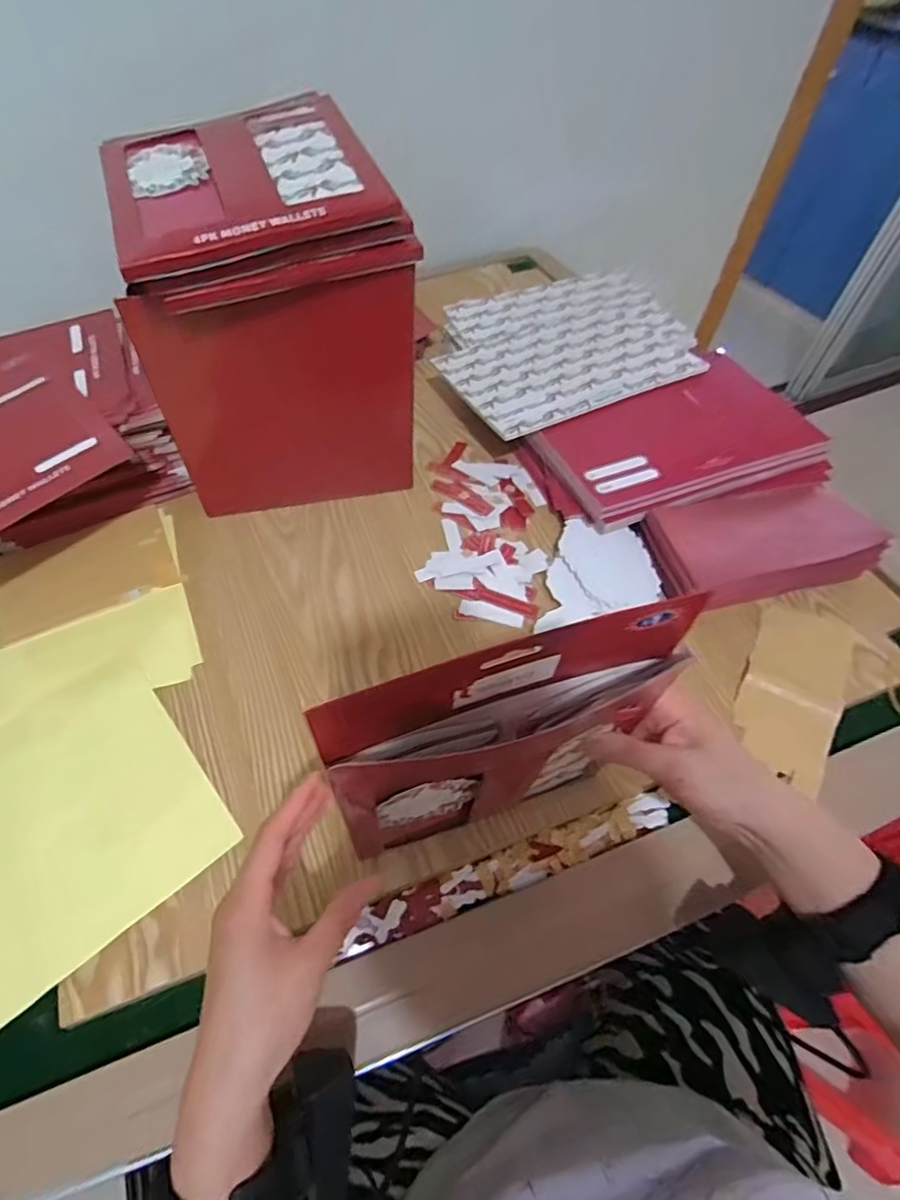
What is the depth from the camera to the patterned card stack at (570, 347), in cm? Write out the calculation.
Opposite edges: (452, 391), (672, 313)
Physical span across the view ≈ 27.3 cm
Span in pixels = √((672 − 452)² + (391 − 313)²) = 233 px
Focal length ≈ 570 px
Depth = focal length × physical span ÷ span in pixels = 570 × 27.3 ÷ 233 = 66.8 cm
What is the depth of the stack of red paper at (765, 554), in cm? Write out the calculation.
Opposite edges: (660, 571), (886, 531)
Physical span across the view ≈ 20.9 cm
Span in pixels = √((886 − 660)² + (571 − 531)²) = 230 px
Depth = focal length × physical span ÷ span in pixels = 570 × 20.9 ÷ 230 = 51.8 cm
